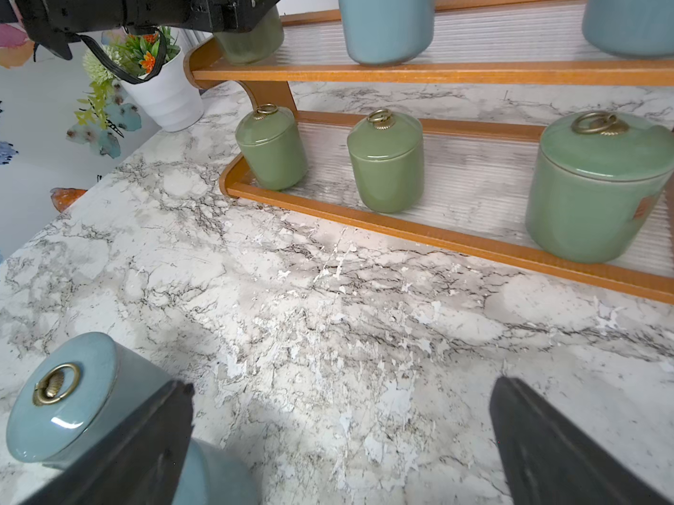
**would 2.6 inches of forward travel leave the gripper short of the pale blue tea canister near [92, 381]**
Yes.

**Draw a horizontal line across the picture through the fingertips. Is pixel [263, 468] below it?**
Yes.

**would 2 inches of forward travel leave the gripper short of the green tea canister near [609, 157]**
Yes.

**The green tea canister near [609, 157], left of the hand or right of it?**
Right.

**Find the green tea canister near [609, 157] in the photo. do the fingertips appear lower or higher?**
Lower.

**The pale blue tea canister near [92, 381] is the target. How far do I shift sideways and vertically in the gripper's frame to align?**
6.8 inches left, then 4.1 inches down.

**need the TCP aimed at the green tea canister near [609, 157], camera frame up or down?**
Up.

